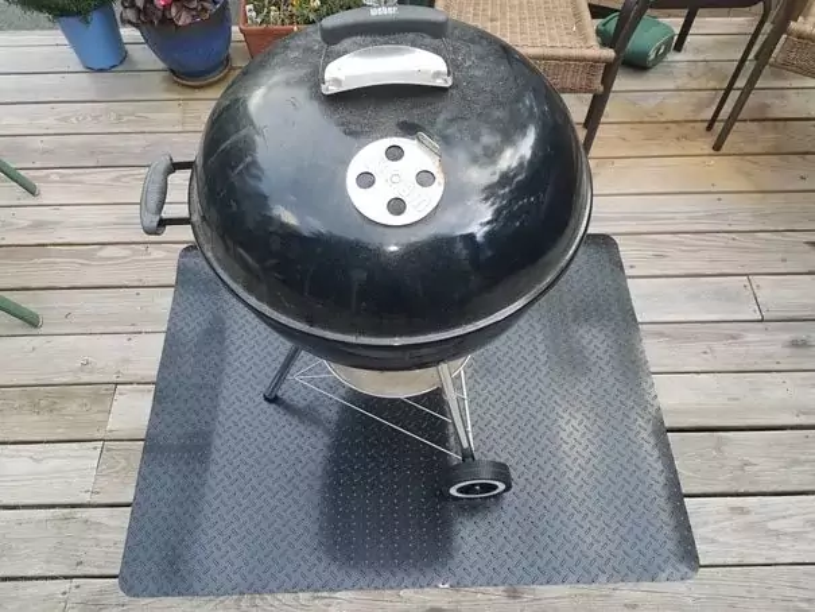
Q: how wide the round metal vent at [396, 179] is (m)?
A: About 0.126 metres, judging by the image.
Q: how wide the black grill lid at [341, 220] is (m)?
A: About 0.590 metres, judging by the image.
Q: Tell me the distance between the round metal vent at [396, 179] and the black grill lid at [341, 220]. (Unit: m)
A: Roughly 0.099 metres in a straight line.
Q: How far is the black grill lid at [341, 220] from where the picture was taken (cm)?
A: It's about 156.7 centimetres away.
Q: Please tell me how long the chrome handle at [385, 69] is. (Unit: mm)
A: Looks like 180 millimetres.
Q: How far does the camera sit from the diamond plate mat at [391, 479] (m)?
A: Approximately 2.213 metres.
